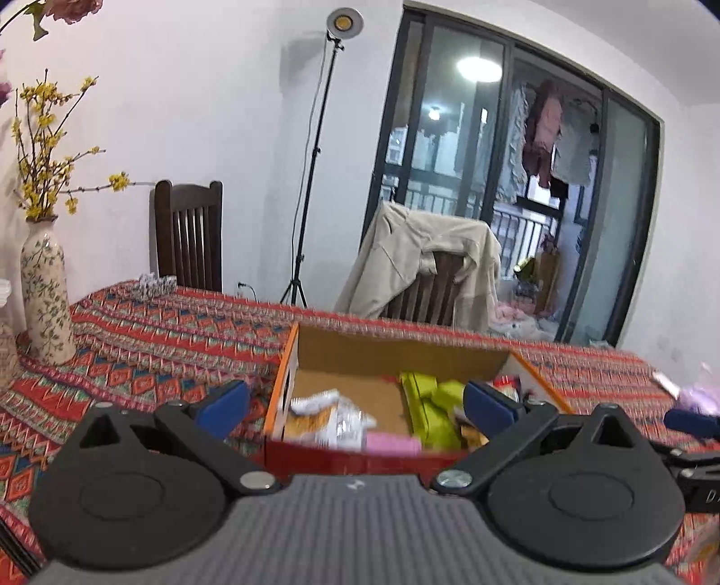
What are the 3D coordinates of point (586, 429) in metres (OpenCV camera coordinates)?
(0.061, 0.035, 0.070)

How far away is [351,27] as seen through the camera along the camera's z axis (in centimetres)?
128.5

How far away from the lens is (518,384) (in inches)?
16.78

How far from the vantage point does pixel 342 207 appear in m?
1.84

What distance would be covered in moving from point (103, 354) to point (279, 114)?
5.613 ft

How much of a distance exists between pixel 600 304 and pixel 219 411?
2978 mm

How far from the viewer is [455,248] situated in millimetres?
1195

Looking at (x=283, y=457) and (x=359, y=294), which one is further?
(x=359, y=294)

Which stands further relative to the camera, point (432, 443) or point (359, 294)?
point (359, 294)

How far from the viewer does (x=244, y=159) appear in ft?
4.32

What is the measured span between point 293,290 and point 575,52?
103.86 inches

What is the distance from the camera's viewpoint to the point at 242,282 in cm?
165.3

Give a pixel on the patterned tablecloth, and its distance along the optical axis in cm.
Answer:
[172,341], 45.9 cm

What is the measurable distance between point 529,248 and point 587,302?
1.77 meters

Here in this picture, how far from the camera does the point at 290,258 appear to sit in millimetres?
1919

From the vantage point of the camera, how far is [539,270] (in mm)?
3648

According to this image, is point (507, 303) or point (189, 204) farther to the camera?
point (507, 303)

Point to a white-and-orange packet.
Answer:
[324,414]

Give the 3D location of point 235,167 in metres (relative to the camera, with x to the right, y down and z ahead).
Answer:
(-0.498, -0.543, 1.240)
